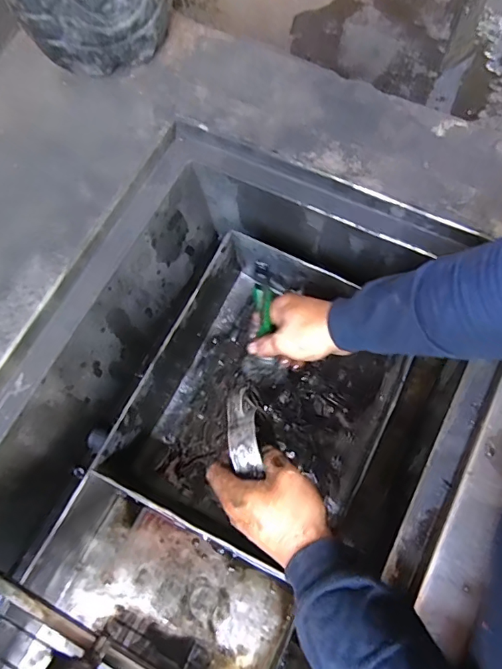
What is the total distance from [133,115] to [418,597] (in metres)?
0.578

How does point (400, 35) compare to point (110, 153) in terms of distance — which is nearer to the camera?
point (110, 153)

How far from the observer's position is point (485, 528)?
38.7 cm

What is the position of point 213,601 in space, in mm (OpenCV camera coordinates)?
(-42, 322, 567)

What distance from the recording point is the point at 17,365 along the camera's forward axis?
51.2 cm

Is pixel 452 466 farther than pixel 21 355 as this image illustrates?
No

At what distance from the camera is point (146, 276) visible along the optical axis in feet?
2.005

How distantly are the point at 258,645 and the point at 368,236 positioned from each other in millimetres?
491

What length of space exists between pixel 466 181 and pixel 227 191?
11.11 inches

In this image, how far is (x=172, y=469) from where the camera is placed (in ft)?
2.046

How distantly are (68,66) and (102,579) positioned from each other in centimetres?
60.7

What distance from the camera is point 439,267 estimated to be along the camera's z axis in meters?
0.401

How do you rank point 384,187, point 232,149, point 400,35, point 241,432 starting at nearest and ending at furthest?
point 241,432 < point 384,187 < point 232,149 < point 400,35

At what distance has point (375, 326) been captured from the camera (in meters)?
0.431

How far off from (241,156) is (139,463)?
40.5 cm

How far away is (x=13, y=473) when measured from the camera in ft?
1.773

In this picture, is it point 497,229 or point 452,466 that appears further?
point 497,229

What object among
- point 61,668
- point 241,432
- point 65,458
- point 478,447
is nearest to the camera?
point 61,668

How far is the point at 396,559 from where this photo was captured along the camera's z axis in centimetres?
41.0

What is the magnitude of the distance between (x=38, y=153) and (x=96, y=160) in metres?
0.067

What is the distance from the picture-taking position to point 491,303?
356 mm

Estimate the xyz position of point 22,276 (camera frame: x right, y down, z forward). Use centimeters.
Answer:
(-23.4, -5.8, 52.0)

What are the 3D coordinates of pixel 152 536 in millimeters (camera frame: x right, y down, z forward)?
(-120, 255, 603)
